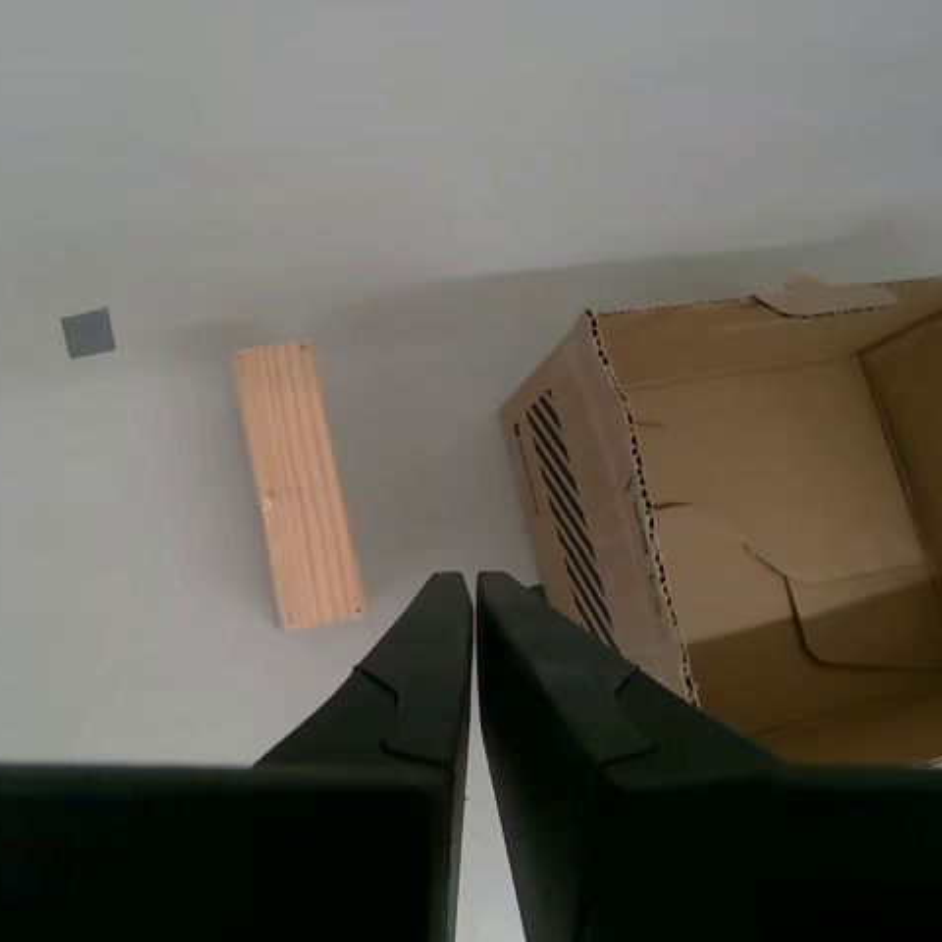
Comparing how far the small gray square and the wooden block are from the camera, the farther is the small gray square.
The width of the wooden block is 3.3 cm.
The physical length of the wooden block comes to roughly 12.2 cm.
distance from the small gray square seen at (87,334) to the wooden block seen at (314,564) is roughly 17.5 cm
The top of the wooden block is 5.9 cm above the table.
